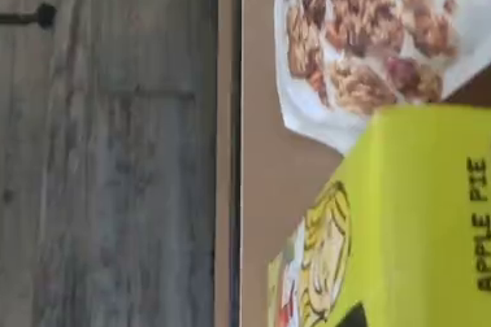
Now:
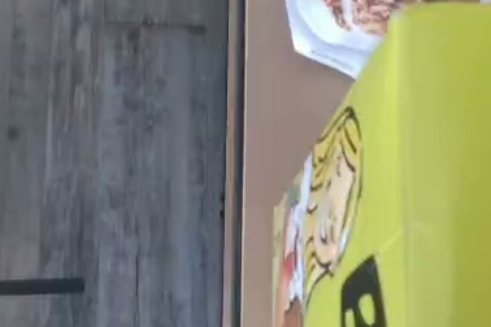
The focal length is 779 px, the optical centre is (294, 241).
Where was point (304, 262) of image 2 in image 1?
[300, 311]
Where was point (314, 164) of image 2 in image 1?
[308, 227]
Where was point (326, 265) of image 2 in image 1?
[321, 312]
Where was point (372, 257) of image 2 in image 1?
[360, 304]
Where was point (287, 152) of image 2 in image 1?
[282, 215]
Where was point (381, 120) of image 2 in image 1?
[366, 195]
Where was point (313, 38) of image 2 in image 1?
[301, 116]
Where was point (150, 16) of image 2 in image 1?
[141, 84]
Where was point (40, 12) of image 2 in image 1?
[36, 80]
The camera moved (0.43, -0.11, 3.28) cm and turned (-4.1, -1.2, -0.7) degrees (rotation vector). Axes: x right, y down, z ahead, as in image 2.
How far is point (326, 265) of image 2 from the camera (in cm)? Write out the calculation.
Match in image 1: (321, 312)
Lens distortion: small
With the camera's turn undone = (321, 312) rotated by (4.1, 1.2, 0.7) degrees = (337, 257)
Shift in x = 337 - 326 = 11 px
Pixels from centre = 337 - 294 = 43 px
Depth = (focal length * move right - pixels from centre * move ahead) / shift = (779 * 0.43 - 43 * 3.28) / 11 = (334.97 - 141.04) / 11 = 193.93 / 11 = 17.6 cm
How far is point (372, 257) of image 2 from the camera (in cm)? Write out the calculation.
Match in image 1: (360, 304)
Lens distortion: small
With the camera's turn undone = (360, 304) rotated by (4.1, 1.2, 0.7) degrees = (376, 249)
Shift in y = 249 - 257 = -8 px, too small to triangulate
Depth by eye: about 13.2 cm
